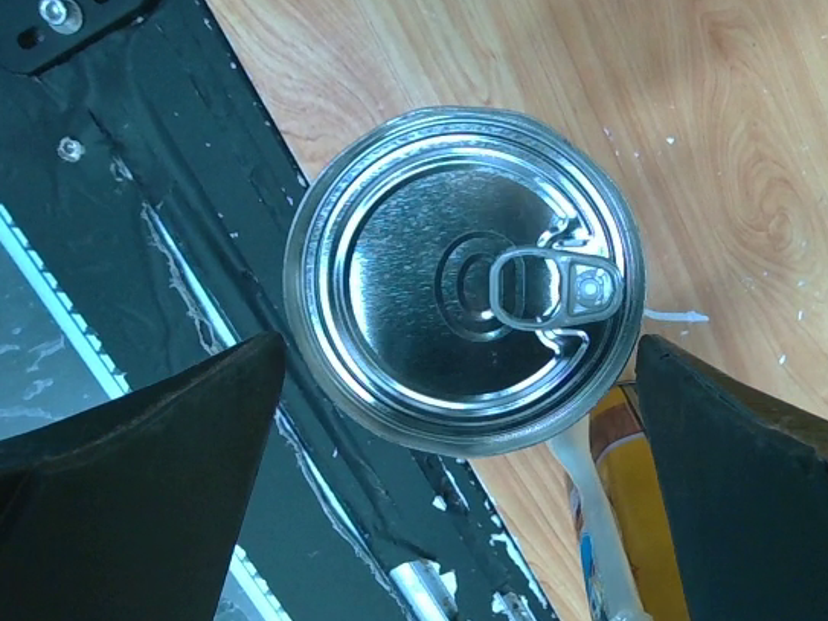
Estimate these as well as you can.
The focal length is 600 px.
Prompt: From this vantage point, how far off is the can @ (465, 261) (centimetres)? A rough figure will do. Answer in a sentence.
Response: Looking through the camera, the can @ (465, 261) is about 14 cm away.

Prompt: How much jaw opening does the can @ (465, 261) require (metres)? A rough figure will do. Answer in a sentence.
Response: Side to side, the width of the can @ (465, 261) is about 0.09 m.

